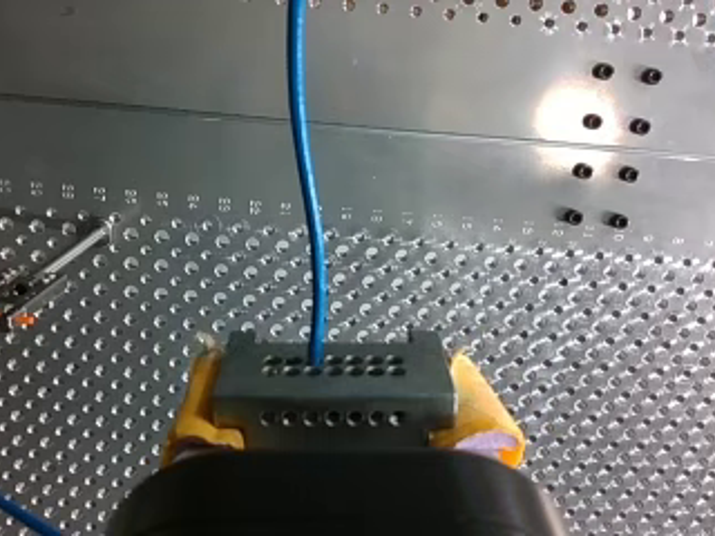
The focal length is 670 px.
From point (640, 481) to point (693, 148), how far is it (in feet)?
0.81

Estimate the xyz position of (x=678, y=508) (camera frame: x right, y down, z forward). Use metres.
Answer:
(0.243, 0.182, 0.521)

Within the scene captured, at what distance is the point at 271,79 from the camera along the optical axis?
1.357 feet

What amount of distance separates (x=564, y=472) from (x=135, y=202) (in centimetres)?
36.4

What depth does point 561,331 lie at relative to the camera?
0.47 meters

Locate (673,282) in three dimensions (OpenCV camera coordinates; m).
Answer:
(0.213, 0.010, 0.467)

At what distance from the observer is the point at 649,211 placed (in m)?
0.45

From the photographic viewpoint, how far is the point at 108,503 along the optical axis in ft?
1.62

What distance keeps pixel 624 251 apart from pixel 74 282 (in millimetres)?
367

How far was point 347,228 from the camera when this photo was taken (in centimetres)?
44.3

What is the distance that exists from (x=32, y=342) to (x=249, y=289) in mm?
155

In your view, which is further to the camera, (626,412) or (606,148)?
(626,412)

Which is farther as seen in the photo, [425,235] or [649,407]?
[649,407]

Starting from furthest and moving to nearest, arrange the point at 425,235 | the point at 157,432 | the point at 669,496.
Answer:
the point at 669,496 > the point at 157,432 > the point at 425,235

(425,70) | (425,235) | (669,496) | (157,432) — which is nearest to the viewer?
(425,70)

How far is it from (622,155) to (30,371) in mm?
421

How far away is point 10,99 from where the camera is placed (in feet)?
1.35

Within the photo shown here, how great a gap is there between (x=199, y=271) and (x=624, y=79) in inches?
11.57

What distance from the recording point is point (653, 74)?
42.5cm

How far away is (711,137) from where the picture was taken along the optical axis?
0.44m

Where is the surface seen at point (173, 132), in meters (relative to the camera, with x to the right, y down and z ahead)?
(-0.116, -0.085, 0.420)

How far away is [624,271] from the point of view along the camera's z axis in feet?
1.52

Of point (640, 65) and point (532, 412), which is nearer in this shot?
point (640, 65)
